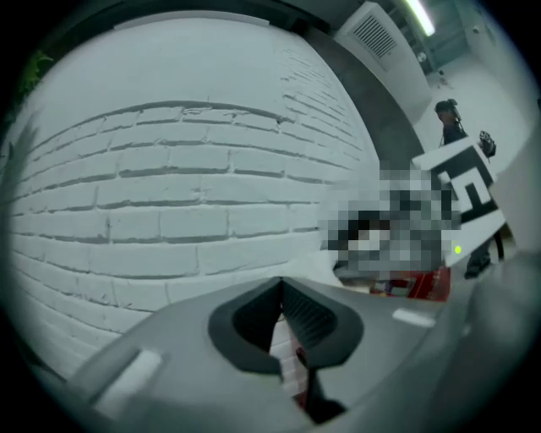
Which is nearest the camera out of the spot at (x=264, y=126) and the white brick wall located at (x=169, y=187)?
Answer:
white brick wall located at (x=169, y=187)
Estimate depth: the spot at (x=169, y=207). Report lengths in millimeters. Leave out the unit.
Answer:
187
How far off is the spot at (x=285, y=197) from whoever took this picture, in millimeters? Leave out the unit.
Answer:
277
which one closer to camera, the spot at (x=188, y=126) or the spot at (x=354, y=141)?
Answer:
spot at (x=188, y=126)
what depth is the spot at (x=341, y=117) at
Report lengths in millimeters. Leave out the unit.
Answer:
453
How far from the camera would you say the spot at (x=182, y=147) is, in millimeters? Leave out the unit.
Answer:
205
